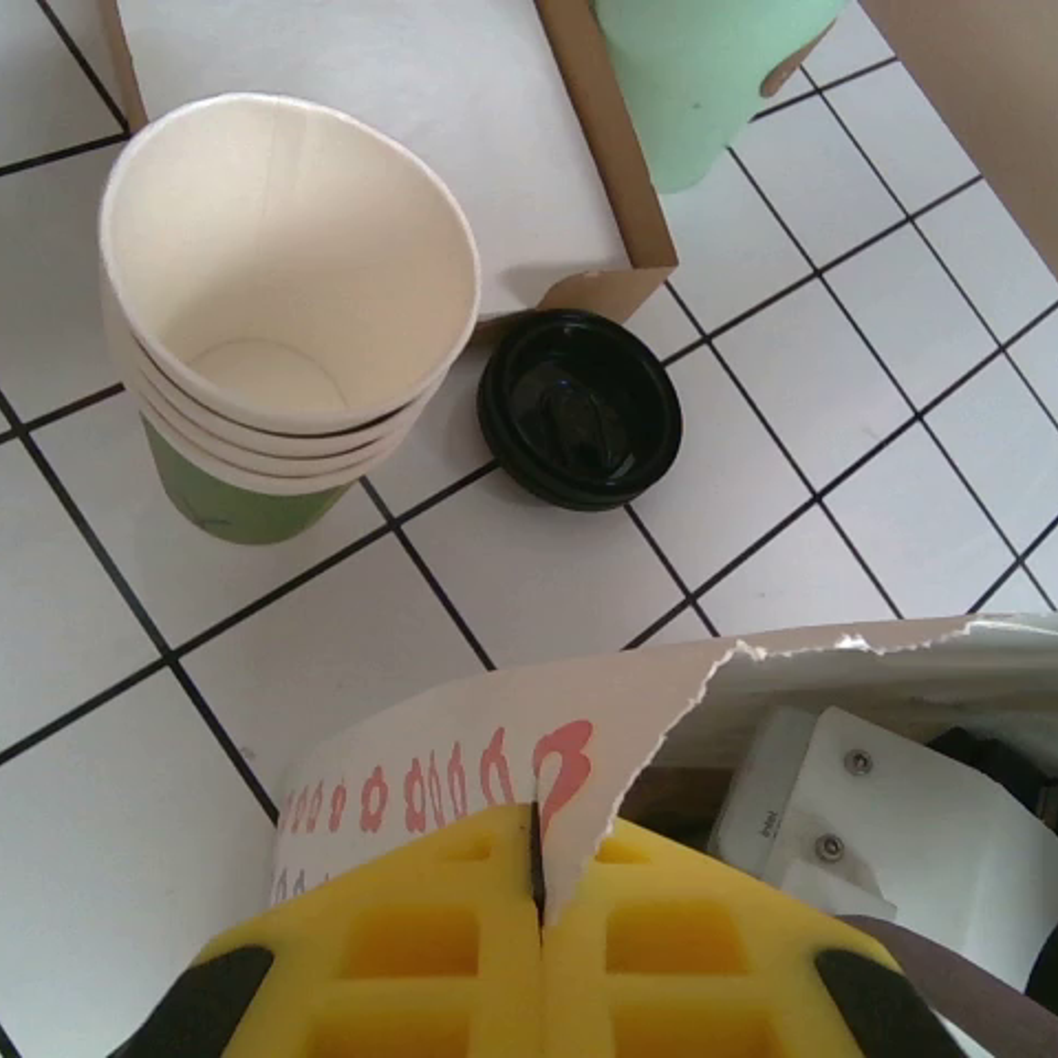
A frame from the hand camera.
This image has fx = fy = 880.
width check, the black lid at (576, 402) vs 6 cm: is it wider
yes
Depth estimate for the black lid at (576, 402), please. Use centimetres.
39.0 cm
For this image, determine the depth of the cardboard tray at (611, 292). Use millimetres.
387 mm
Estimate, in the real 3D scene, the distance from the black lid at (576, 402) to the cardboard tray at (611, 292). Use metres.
0.051 m
